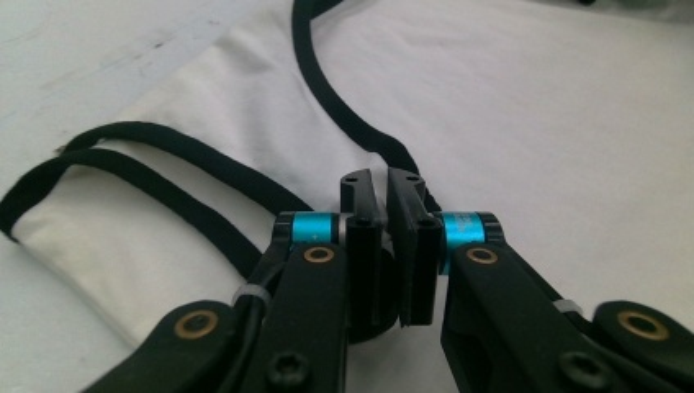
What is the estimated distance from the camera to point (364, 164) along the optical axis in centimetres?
13.2

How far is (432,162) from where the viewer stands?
0.141m

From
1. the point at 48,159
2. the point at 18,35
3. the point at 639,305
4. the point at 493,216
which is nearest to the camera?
the point at 639,305

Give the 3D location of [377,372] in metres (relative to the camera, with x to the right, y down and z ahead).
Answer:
(0.008, 0.050, 0.100)

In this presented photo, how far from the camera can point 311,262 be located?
0.071m

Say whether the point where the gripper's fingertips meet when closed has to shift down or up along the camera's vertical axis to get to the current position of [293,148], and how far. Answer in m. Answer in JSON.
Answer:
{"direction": "up", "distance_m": 0.022}

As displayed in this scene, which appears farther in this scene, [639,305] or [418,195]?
[418,195]

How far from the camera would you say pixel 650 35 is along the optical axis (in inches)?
7.24

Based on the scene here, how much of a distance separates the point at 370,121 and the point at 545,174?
7.2cm

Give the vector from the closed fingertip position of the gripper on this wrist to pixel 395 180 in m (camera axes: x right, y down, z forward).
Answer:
(0.004, -0.006, -0.009)

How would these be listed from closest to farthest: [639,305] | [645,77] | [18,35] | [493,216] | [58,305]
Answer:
1. [639,305]
2. [493,216]
3. [58,305]
4. [645,77]
5. [18,35]

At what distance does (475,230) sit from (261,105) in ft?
0.375

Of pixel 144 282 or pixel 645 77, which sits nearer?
pixel 144 282

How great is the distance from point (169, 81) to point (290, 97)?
0.062m

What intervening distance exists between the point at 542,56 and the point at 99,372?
0.220 m

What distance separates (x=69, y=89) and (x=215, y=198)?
11.0 centimetres

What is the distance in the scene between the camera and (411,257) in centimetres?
8.2

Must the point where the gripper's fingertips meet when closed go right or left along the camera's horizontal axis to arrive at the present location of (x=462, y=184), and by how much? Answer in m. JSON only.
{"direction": "right", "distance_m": 0.034}

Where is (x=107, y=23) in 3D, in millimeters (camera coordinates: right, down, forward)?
(-138, -99, 202)

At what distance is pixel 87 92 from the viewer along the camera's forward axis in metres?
0.169

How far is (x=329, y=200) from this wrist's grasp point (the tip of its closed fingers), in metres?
0.017

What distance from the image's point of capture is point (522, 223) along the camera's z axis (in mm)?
125

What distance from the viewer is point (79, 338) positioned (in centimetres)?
10.6

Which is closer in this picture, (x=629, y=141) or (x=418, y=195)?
(x=418, y=195)

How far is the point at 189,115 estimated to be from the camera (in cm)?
15.8

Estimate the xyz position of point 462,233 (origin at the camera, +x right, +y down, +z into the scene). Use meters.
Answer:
(0.027, 0.009, 0.085)

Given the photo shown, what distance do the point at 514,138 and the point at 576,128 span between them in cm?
2.8
